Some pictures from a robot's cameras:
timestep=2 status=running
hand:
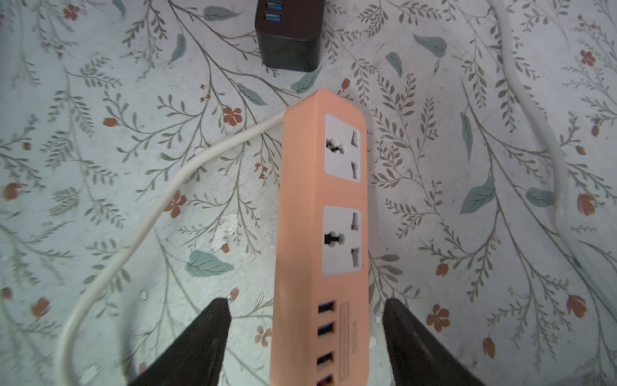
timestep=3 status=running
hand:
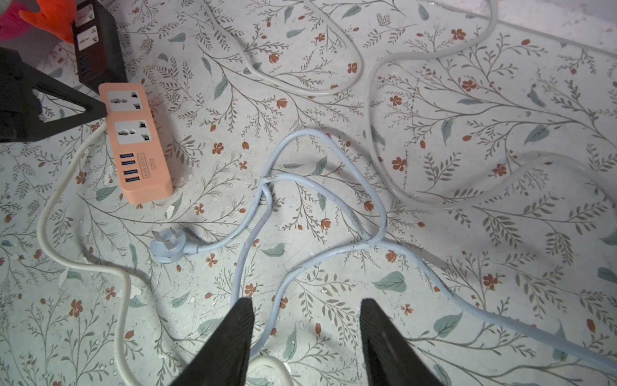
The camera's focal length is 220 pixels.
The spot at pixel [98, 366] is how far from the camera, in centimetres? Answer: 24.5 centimetres.
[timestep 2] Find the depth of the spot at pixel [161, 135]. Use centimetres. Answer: 16.9 centimetres.
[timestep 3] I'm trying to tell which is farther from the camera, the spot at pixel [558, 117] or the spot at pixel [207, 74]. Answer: The spot at pixel [207, 74].
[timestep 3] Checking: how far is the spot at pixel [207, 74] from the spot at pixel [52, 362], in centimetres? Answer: 39.1 centimetres.
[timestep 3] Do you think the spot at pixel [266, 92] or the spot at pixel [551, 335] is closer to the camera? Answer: The spot at pixel [551, 335].
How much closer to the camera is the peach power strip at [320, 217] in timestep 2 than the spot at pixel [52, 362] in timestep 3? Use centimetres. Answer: 13.7 centimetres.
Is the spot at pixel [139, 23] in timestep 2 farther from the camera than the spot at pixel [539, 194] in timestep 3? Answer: Nope.
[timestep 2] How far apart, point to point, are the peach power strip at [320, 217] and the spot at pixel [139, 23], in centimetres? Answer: 22.0 centimetres.
